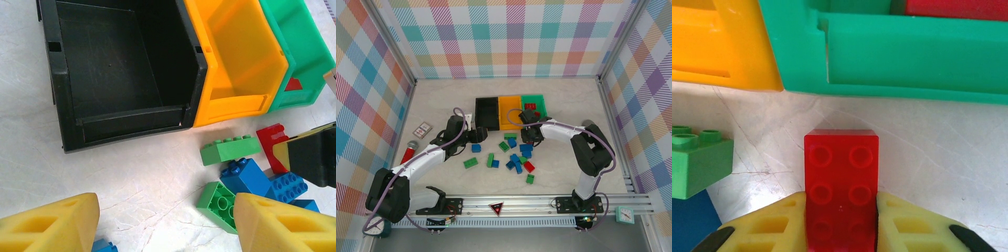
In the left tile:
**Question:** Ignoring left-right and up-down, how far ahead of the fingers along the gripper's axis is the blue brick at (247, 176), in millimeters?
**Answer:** 107 millimeters

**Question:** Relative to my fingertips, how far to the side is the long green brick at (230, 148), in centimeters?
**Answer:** right: 7.0 centimeters

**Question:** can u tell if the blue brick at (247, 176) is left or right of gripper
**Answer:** right

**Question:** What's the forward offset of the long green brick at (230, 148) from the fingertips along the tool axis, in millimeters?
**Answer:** 122 millimeters

